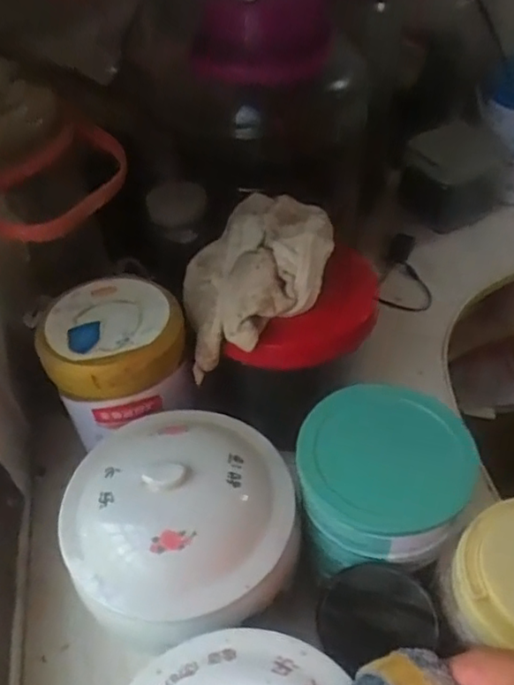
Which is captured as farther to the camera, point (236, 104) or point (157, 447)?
point (236, 104)

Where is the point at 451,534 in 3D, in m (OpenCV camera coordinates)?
(0.142, 0.140, 0.435)

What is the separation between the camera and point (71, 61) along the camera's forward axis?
0.63 m

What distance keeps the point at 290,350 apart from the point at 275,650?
0.25 meters

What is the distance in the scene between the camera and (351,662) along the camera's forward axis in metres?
0.39

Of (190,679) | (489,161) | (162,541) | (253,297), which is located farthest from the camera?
(489,161)

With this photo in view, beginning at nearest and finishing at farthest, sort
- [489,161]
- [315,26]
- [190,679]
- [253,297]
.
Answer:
[190,679] < [253,297] < [315,26] < [489,161]

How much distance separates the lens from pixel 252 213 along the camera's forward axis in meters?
0.62

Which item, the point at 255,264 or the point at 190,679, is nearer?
the point at 190,679

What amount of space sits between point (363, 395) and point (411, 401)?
0.123 ft

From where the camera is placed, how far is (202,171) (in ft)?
2.13

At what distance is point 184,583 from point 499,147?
2.391 feet

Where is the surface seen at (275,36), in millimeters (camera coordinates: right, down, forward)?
(17, -285, 597)

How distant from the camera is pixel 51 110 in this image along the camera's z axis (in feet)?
1.73

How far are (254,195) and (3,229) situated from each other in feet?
0.80

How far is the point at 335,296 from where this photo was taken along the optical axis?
21.87 inches

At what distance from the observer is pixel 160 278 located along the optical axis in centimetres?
66.6

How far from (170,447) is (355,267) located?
0.870 ft

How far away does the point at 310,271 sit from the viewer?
0.53 meters

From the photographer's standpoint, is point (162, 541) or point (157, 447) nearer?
point (162, 541)

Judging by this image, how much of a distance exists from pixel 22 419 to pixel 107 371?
0.673 ft

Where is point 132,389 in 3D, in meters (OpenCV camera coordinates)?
(-0.106, 0.041, 0.507)

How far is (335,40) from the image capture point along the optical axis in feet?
2.08
